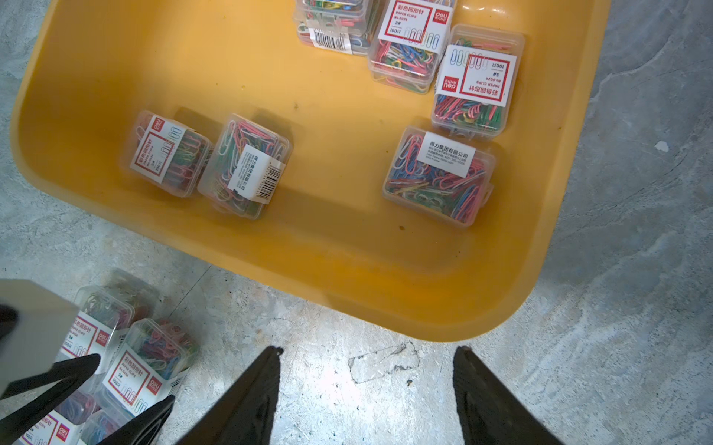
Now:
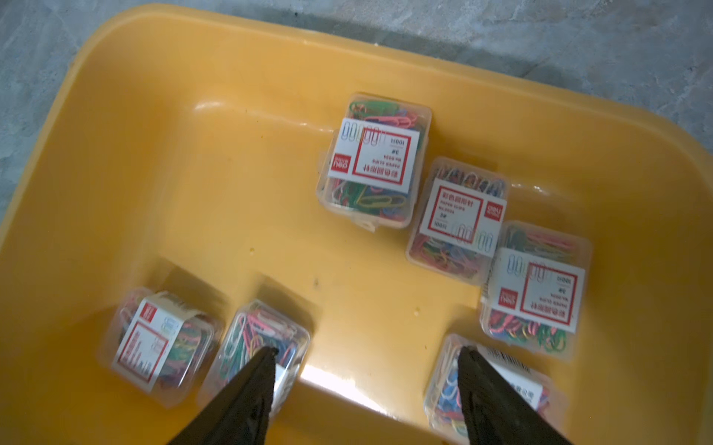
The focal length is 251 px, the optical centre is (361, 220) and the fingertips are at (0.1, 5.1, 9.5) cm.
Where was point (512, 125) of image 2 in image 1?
out of view
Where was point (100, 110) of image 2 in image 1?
out of view
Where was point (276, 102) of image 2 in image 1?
out of view
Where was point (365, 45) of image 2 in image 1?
out of view
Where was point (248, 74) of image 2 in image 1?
out of view
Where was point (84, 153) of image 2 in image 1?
out of view
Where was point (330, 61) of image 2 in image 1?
out of view
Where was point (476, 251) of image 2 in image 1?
[424, 49]
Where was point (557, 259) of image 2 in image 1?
[493, 50]
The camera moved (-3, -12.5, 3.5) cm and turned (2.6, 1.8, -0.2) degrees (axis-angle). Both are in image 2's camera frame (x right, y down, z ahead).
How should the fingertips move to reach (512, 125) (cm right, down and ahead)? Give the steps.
In image 1: out of view, so can't triangulate
Depth ≈ 13.9 cm
Right of the camera ≈ 8.3 cm
Down from the camera ≈ -4.9 cm
From the fingertips = (right, down, depth) - fingertips = (8.3, -4.9, 13.9) - (0.1, 5.1, 9.5) = (8.2, -10.0, 4.4) cm
Between the fingers? no
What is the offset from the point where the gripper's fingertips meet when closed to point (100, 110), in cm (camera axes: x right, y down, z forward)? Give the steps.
In image 1: out of view, so can't triangulate
Depth ≈ 17.1 cm
Right of the camera ≈ -17.9 cm
Down from the camera ≈ -7.0 cm
From the fingertips = (right, down, depth) - fingertips = (-17.9, -7.0, 17.1) - (0.1, 5.1, 9.5) = (-18.0, -12.1, 7.6) cm
Between the fingers? no
